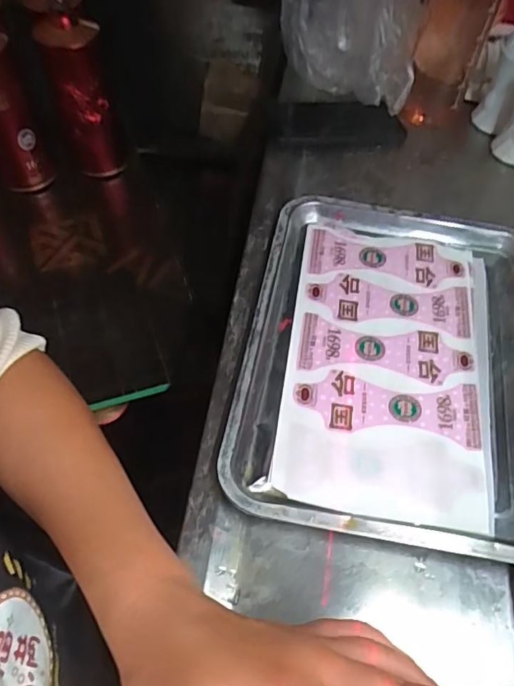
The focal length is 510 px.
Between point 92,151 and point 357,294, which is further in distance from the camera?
point 92,151

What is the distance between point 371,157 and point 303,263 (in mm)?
218

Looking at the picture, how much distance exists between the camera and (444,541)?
330mm

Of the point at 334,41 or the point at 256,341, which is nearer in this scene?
the point at 256,341

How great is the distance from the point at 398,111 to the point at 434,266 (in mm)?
264

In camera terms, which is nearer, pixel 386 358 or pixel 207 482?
pixel 207 482

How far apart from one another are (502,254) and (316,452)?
30.3 cm

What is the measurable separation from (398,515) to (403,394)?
0.113 metres

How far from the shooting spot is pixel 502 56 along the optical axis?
68.7 centimetres

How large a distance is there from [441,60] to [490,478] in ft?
1.653

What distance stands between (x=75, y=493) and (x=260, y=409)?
16.3 centimetres

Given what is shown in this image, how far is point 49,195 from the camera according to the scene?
2.802 ft

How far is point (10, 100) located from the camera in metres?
0.841

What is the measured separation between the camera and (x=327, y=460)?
14.88 inches

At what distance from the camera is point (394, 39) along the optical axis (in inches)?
24.12

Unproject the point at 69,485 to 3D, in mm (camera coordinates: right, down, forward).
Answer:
(-106, 83, 288)

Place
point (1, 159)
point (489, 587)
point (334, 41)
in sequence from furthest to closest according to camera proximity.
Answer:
point (1, 159) → point (334, 41) → point (489, 587)

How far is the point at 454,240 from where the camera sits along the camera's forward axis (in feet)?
1.775

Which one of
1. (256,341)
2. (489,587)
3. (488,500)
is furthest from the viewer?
(256,341)

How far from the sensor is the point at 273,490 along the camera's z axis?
358mm

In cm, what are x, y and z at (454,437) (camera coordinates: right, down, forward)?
(16.0, 7.7, 39.9)

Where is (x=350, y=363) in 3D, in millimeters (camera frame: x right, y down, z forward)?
(82, 21, 445)

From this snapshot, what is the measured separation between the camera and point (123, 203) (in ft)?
2.928
